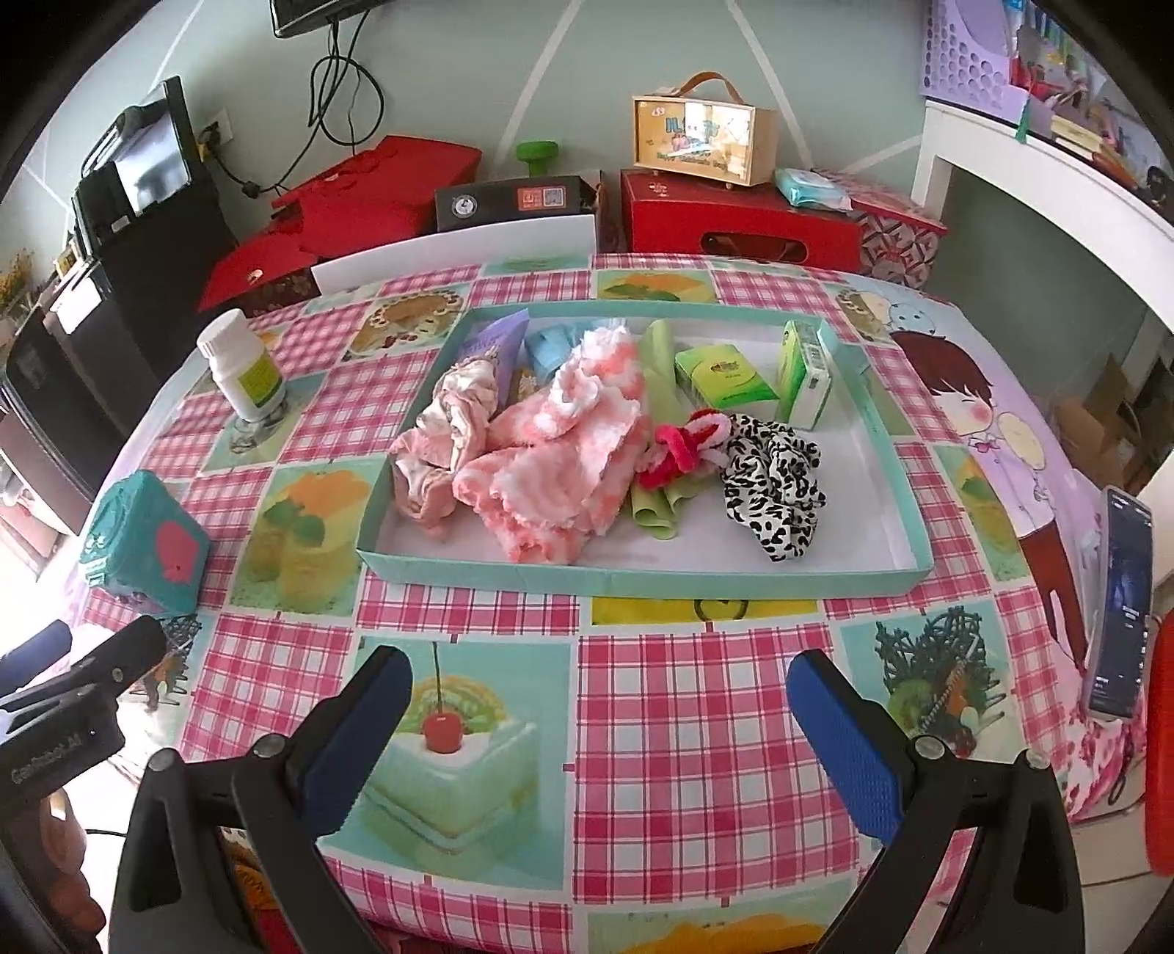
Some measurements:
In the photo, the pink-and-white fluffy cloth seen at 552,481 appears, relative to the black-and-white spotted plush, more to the left.
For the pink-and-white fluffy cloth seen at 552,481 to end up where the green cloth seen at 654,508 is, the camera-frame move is 4.9cm to the right, 1.2cm down and 1.1cm forward.
